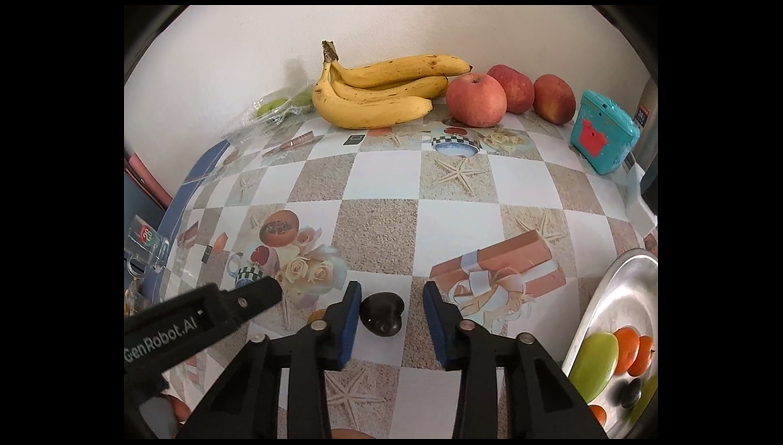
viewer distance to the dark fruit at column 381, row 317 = 10.8 cm
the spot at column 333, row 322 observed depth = 8.0 cm
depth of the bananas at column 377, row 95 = 22.2 cm
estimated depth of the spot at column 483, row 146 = 18.1 cm
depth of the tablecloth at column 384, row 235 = 15.2 cm
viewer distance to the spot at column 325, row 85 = 21.8 cm
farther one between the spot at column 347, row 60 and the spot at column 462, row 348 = the spot at column 347, row 60
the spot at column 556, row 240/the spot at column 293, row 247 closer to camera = the spot at column 556, row 240
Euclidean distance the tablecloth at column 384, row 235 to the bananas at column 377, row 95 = 19.4 cm
